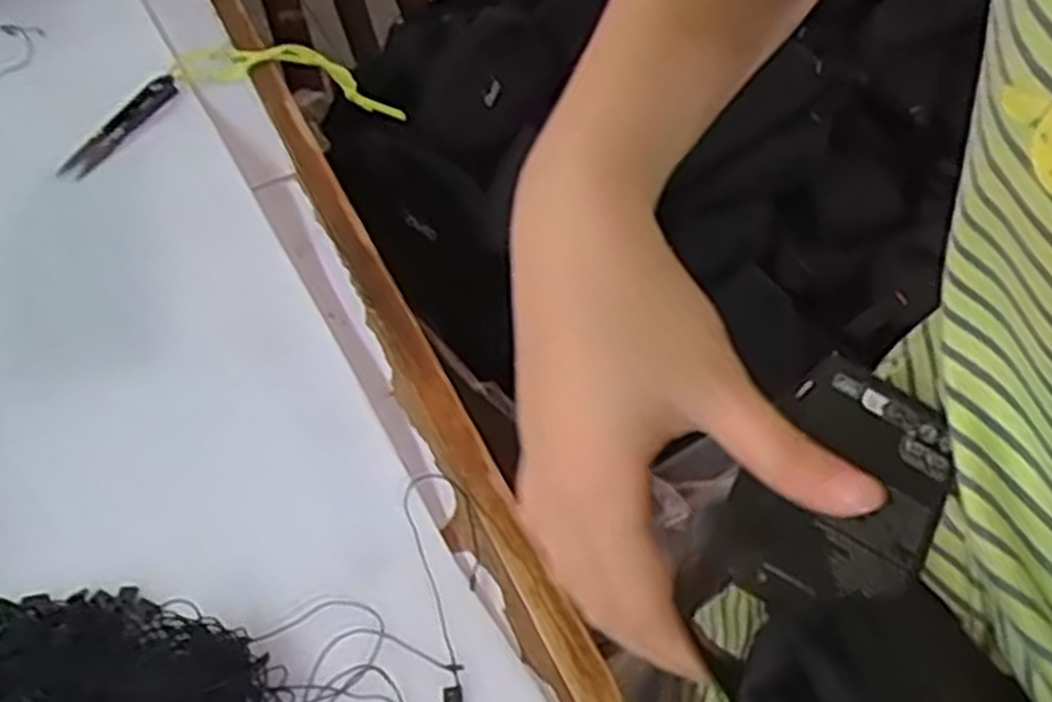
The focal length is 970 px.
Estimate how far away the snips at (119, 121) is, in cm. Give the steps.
Endpoints: (62, 177), (174, 75)
True size ≈ 8.9 cm
Size in pixels = sqrt((174 - 62)^2 + (177 - 75)^2) = 151 px
Distance from the camera = focal length * true size / size in pixels = 970 * 8.9 / 151 = 57.2 cm
